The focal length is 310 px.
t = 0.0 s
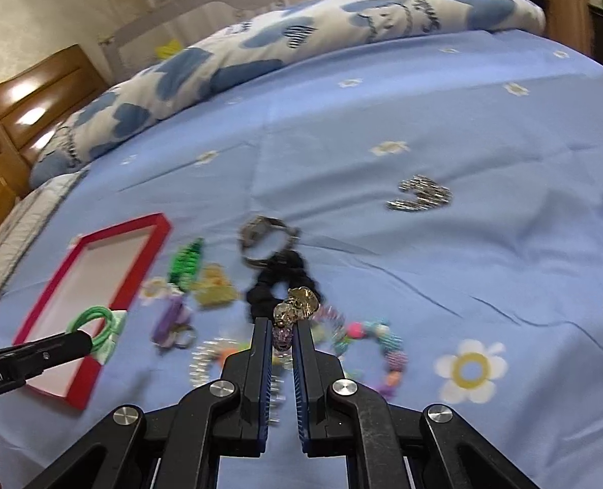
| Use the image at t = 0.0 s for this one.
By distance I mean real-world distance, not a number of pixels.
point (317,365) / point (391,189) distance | 27.8 cm |
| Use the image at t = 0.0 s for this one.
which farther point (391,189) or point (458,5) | point (458,5) |
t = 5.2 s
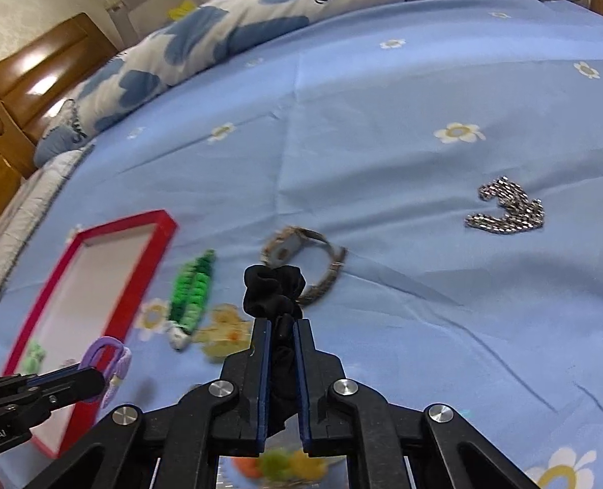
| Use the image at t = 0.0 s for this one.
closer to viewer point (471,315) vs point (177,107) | point (471,315) |
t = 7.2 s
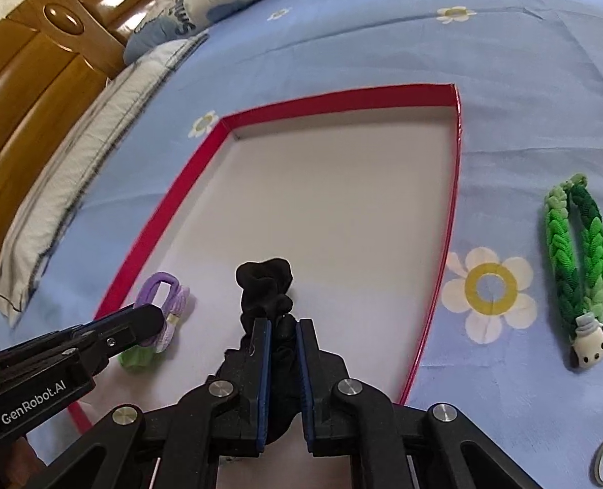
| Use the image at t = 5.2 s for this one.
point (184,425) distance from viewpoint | 5.8 cm |
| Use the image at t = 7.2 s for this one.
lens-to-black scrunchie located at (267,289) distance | 14.1 cm |
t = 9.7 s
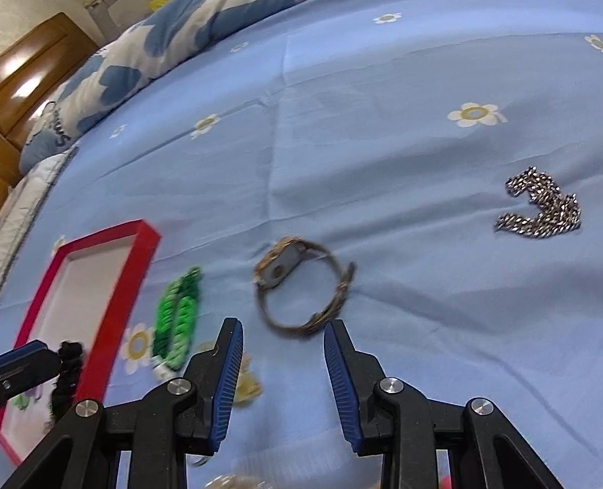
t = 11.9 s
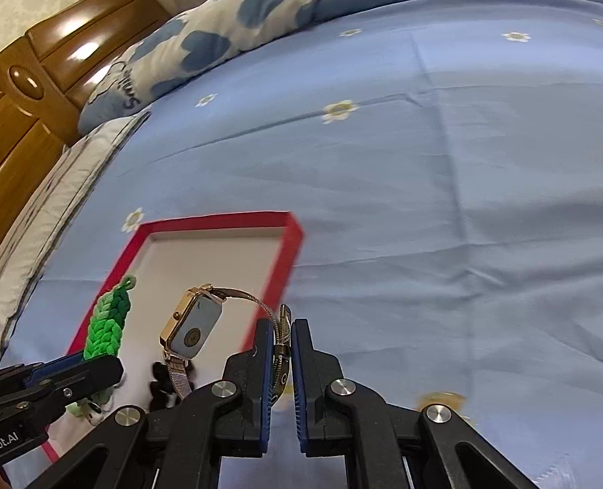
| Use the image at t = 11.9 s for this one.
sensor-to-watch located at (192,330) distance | 13.4 cm |
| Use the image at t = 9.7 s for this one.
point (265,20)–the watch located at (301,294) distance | 69.0 cm |
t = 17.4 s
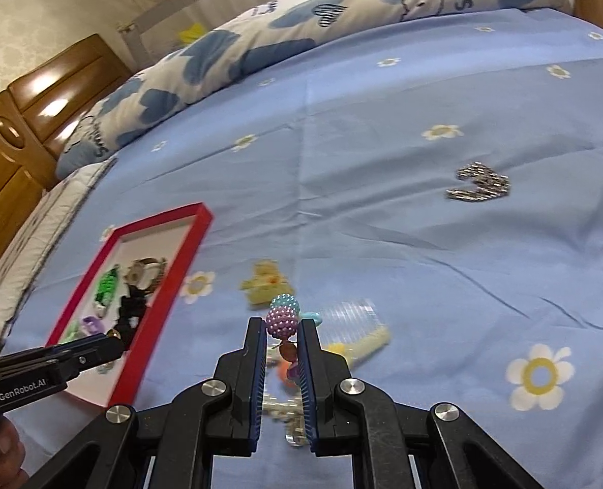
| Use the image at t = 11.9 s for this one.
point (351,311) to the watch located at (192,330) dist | 11.0 cm |
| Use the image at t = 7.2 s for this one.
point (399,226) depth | 16.1 cm |
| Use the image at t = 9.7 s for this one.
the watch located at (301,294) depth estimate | 19.6 cm |
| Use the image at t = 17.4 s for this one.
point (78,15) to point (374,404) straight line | 221.7 cm |
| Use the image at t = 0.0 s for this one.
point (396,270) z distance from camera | 25.3 cm |
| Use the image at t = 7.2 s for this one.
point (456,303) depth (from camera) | 12.7 cm |
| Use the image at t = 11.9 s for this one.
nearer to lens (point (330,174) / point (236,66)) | point (330,174) |
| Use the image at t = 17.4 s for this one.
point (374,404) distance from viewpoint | 6.8 cm |
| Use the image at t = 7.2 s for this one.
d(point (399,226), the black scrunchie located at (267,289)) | 7.7 cm |
